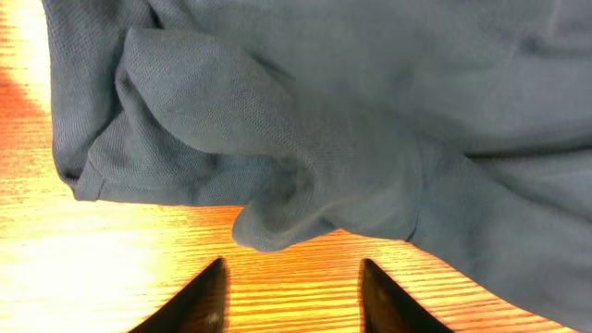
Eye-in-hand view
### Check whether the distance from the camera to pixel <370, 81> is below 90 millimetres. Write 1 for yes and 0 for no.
0

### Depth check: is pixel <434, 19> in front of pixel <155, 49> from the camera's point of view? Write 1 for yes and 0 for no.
0

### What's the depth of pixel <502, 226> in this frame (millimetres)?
About 217 millimetres.

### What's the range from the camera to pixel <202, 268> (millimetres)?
About 184 millimetres.

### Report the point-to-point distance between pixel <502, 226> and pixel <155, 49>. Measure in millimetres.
About 247 millimetres.

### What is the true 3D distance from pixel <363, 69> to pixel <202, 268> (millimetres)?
About 153 millimetres.

